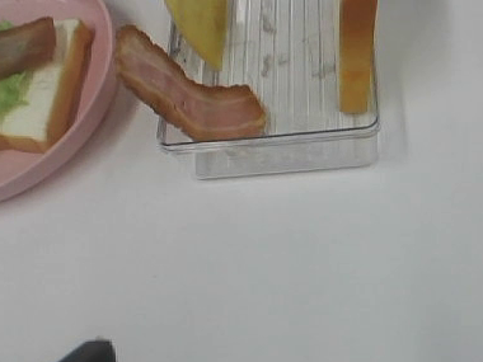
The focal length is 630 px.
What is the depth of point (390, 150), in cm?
40.8
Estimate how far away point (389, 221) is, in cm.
38.5
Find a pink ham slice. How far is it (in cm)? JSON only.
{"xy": [209, 112], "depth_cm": 40.4}
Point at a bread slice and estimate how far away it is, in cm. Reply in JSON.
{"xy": [36, 125], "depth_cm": 42.7}
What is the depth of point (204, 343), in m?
0.366
